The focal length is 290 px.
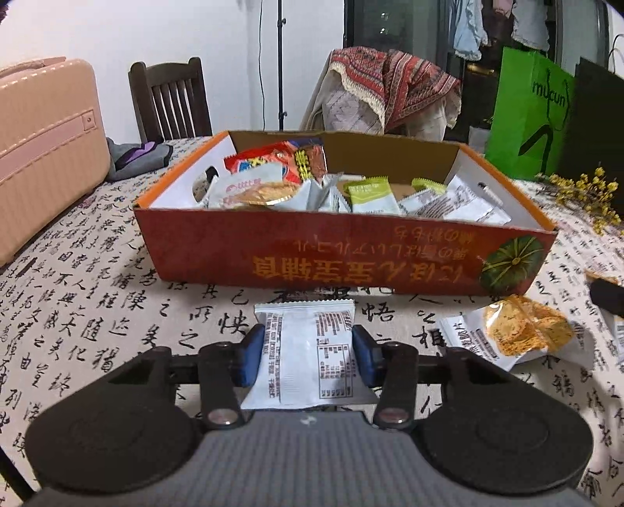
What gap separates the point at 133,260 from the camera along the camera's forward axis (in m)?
0.248

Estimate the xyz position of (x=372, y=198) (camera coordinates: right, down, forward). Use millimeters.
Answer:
(64, -63, 290)

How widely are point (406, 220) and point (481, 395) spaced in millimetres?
128

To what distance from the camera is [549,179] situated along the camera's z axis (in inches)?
15.32

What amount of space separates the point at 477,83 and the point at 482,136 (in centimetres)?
68.0

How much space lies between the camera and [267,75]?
1433mm

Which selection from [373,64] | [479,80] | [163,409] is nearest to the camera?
[163,409]

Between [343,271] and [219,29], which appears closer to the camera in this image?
[343,271]

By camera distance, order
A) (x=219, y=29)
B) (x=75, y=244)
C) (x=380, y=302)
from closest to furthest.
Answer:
1. (x=380, y=302)
2. (x=75, y=244)
3. (x=219, y=29)

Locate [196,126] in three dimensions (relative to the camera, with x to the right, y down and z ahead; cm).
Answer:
(-43.0, -51.0, 97.1)

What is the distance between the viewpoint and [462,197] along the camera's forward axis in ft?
0.700

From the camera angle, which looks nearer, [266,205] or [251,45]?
[266,205]

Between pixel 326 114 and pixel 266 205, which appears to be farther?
pixel 326 114

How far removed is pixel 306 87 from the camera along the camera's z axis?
151.9 centimetres

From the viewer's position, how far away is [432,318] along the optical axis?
0.198 m

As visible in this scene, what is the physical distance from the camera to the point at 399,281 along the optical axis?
208mm

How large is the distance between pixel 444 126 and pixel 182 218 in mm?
1237

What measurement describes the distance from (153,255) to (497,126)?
0.640 metres

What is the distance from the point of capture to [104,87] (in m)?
0.503

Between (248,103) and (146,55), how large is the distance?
1.087m

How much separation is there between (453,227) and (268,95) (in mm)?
1672

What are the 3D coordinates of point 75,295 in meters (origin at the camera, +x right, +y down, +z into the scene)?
(-0.219, 0.033, 0.206)

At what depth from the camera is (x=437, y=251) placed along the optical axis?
0.612 feet
